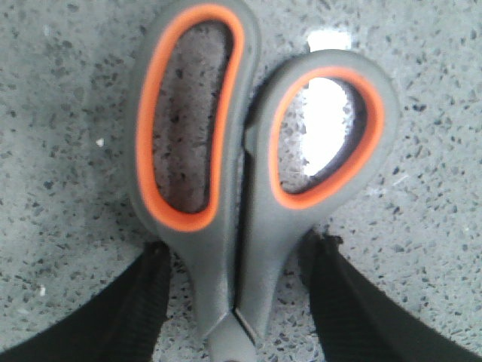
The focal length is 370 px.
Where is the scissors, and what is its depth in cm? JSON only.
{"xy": [233, 296], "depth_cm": 12.2}
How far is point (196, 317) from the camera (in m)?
0.124
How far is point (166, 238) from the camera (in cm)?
11.5
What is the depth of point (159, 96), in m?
0.117
